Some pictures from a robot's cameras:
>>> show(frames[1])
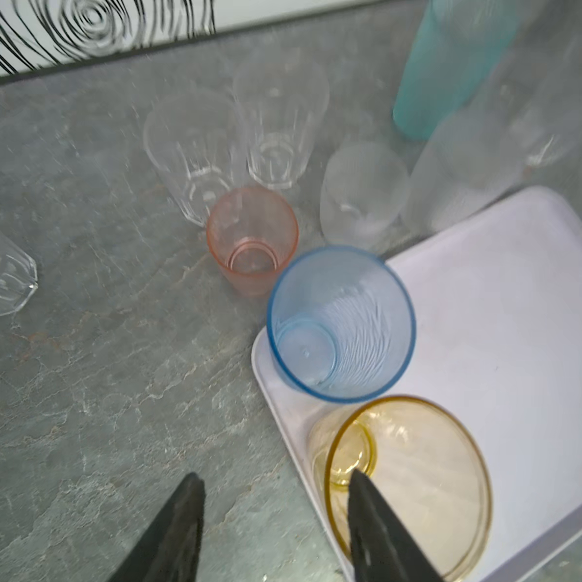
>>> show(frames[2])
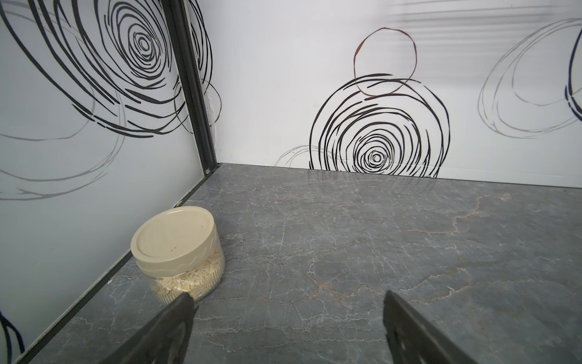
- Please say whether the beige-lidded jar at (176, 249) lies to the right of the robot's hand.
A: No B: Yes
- A
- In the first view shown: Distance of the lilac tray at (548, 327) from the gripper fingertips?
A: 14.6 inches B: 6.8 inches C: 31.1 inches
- A
